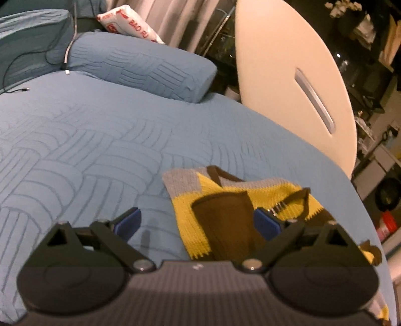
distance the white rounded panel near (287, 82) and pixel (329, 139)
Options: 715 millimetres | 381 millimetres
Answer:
381 millimetres
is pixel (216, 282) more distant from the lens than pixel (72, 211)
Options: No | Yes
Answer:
No
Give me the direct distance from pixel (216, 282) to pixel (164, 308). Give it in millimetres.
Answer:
19 millimetres.
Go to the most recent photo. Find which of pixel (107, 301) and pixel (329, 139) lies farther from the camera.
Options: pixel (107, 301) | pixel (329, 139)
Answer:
pixel (329, 139)
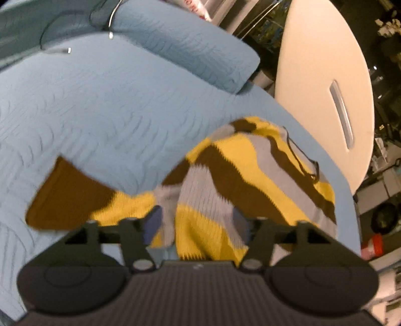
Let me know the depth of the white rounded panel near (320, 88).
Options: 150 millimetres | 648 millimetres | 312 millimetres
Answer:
648 millimetres
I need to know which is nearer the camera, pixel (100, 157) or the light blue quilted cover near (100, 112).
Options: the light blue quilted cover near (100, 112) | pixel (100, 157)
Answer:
pixel (100, 157)
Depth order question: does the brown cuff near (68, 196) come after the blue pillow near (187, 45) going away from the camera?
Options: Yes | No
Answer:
No
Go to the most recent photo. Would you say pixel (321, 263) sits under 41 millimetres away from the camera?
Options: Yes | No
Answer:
No
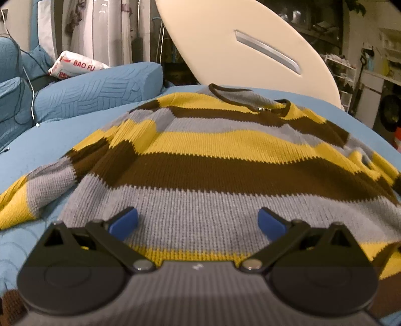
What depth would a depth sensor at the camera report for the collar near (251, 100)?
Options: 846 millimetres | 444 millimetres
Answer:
444 millimetres
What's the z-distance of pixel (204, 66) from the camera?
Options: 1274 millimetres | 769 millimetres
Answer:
769 millimetres
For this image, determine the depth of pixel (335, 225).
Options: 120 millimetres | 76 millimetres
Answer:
76 millimetres
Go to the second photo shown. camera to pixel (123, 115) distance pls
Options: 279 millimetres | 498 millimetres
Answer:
279 millimetres
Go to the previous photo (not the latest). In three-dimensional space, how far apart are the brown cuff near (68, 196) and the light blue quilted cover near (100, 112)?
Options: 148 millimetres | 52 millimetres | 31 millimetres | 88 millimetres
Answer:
148 millimetres
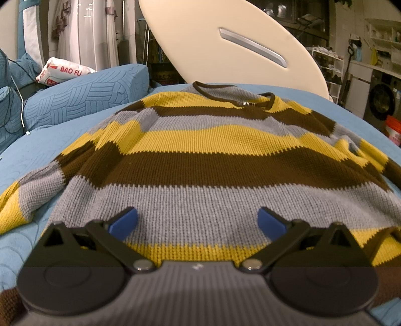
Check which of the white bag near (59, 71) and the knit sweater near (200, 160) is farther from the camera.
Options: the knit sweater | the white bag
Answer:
the white bag
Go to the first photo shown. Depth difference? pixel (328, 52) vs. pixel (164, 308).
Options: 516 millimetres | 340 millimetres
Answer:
516 millimetres
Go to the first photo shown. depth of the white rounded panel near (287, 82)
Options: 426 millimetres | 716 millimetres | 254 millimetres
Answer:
716 millimetres
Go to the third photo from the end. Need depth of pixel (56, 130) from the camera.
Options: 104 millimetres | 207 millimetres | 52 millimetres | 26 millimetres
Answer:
207 millimetres
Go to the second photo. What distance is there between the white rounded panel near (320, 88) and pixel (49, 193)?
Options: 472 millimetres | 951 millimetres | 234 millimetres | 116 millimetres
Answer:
951 millimetres
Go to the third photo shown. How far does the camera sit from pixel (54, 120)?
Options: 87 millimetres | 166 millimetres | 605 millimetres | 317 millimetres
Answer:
605 millimetres
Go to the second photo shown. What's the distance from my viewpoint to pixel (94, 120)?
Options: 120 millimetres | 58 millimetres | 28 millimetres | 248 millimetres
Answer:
248 millimetres
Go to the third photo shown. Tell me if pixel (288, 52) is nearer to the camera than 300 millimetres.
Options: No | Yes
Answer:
No
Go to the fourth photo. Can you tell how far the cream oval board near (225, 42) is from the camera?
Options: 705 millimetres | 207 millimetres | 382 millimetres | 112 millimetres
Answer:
705 millimetres
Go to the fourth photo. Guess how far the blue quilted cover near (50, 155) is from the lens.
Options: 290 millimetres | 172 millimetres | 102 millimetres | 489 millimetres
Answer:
290 millimetres
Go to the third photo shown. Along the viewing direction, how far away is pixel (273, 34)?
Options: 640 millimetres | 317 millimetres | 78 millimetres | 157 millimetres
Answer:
640 millimetres
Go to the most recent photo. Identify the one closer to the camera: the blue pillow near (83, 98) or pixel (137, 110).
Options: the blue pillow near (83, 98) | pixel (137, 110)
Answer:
pixel (137, 110)
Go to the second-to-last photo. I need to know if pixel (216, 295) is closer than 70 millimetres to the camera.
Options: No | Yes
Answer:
Yes
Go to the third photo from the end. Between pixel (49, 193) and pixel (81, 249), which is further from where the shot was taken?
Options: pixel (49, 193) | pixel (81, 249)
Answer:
pixel (49, 193)
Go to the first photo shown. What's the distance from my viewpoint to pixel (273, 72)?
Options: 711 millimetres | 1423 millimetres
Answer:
711 millimetres
